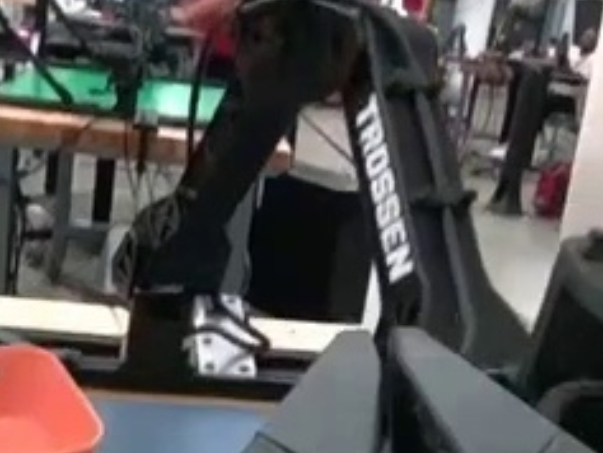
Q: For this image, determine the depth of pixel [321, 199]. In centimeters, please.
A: 286.2 centimeters
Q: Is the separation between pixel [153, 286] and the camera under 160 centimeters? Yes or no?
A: Yes
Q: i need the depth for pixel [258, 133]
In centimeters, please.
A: 55.1 centimeters
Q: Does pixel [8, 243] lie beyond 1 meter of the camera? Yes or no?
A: Yes
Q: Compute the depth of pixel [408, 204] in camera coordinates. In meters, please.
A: 0.379 meters
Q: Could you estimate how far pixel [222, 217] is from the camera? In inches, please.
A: 24.6 inches
